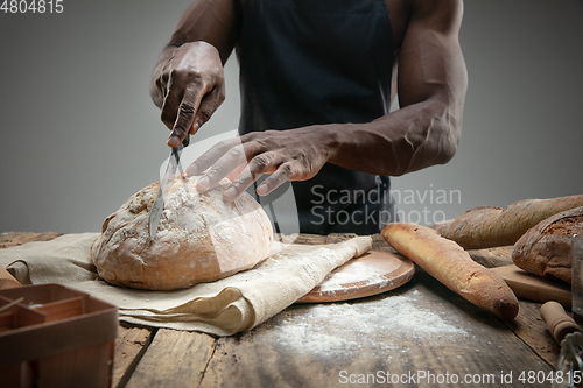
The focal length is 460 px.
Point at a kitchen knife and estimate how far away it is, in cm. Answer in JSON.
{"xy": [164, 187], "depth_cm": 63.8}
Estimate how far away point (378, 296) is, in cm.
61.2
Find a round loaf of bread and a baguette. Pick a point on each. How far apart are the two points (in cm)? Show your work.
Round loaf of bread: pixel (182, 239), depth ~ 58.9 cm
Baguette: pixel (452, 267), depth ~ 58.7 cm
Difference across the image ~ 34.5 cm
Depth difference = 58.9 - 58.7 = 0.2 cm
Straight-line distance = sqrt(difference across the image**2 + depth difference**2) = sqrt(34.5**2 + 0.2**2) = 34.5 cm
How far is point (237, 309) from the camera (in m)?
0.48
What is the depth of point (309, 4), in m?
0.94
